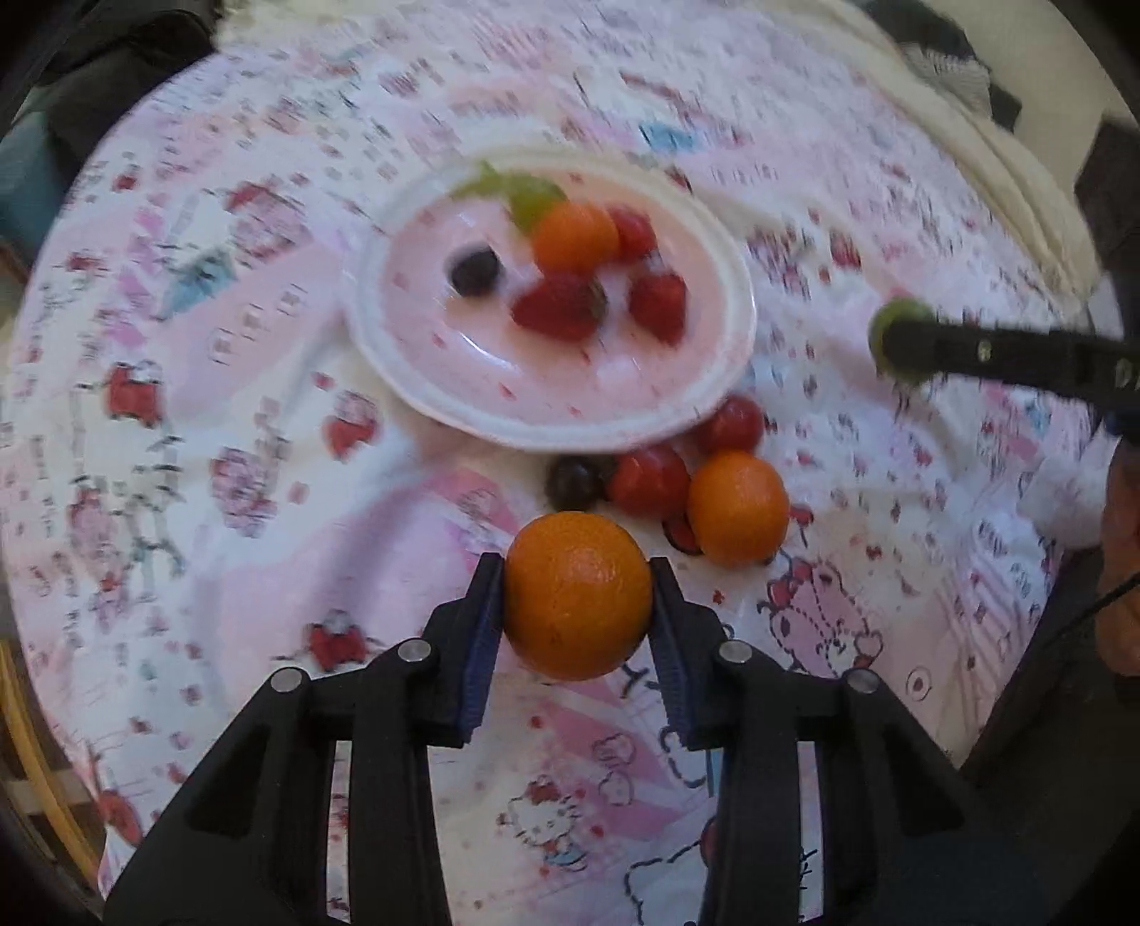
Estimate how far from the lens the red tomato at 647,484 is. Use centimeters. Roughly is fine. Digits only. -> 16
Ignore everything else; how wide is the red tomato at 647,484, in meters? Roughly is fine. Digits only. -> 0.03
